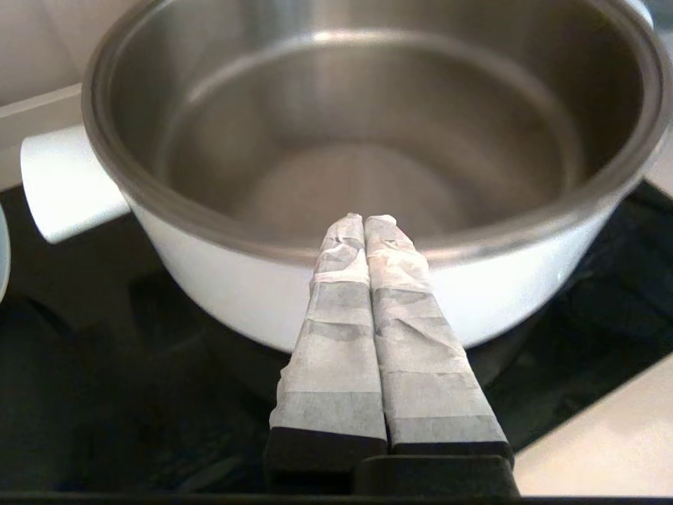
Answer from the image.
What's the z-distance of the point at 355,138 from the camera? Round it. 38 cm
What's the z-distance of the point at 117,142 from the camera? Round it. 23 cm
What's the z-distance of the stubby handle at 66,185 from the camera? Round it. 23 cm
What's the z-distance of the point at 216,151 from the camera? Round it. 34 cm
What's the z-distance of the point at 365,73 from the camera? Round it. 40 cm
